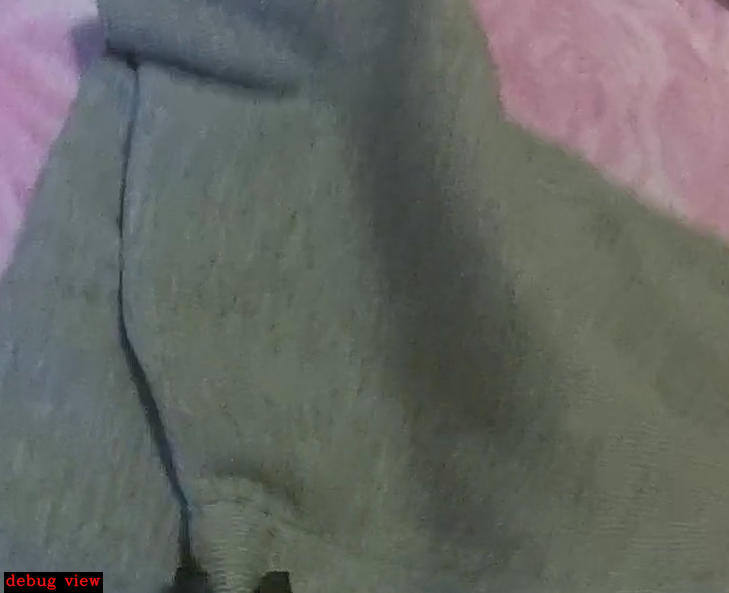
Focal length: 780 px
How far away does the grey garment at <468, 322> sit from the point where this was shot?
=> ~0.203 meters.
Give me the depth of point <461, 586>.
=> ~0.182 meters.
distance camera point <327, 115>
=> ~0.208 meters.
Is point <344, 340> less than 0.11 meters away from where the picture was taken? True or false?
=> False.
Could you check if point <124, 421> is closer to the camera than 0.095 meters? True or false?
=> False.
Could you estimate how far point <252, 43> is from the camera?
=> ~0.223 meters.
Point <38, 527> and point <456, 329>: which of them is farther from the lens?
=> Point <456, 329>.
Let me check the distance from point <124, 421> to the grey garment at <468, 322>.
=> ~0.092 meters.
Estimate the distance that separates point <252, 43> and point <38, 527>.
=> ~0.150 meters.
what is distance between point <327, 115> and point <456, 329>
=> ~0.067 meters.
